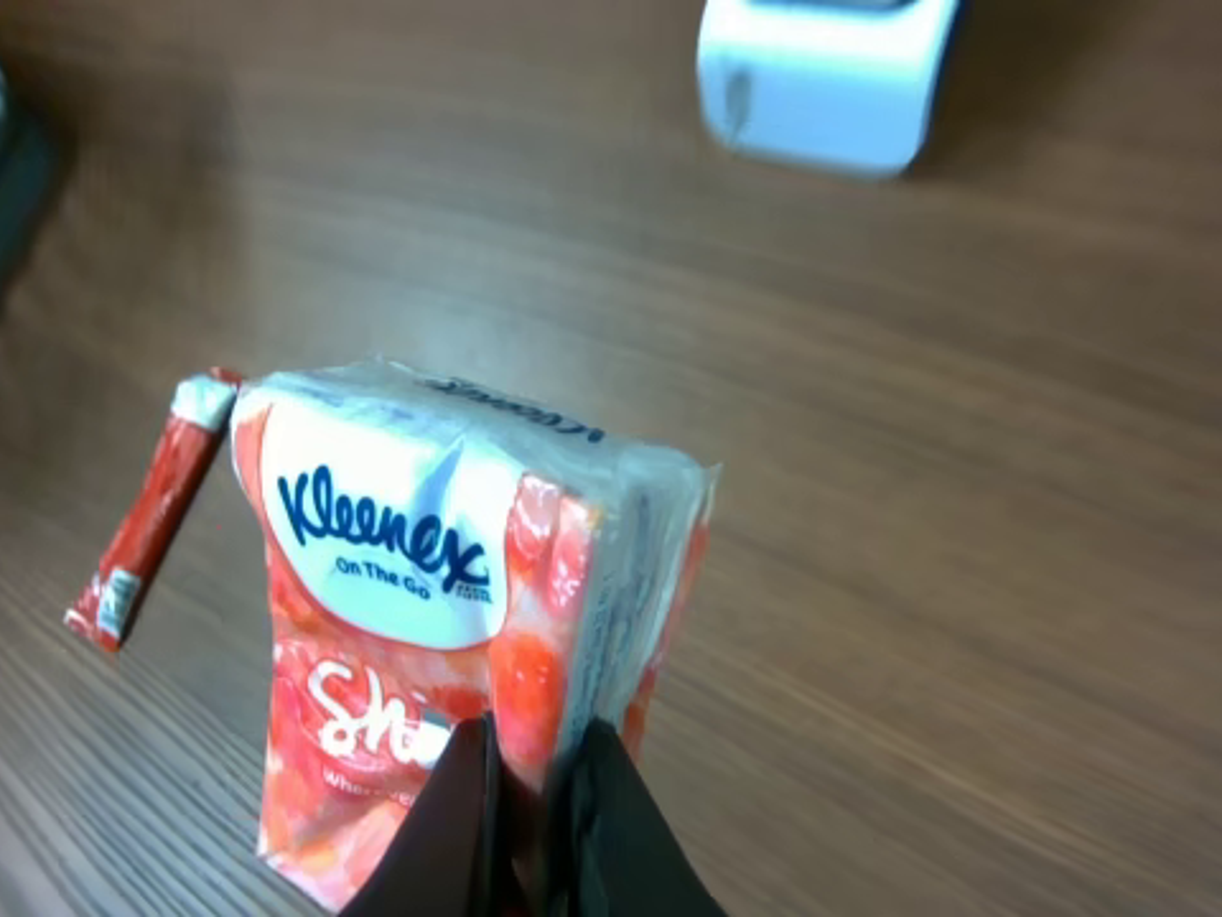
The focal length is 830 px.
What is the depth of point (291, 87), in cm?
48.4
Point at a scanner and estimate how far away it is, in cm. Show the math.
Pixel: (823, 75)
Opposite edges: (698, 89), (938, 89)
Size in pixels = 938 - 698 = 240 px
True size ≈ 9.1 cm
Depth = focal length * true size / size in pixels = 830 * 9.1 / 240 = 31.5 cm
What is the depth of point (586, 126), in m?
0.401
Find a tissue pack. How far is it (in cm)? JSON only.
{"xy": [446, 635], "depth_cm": 9.2}
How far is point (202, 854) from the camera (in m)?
0.370
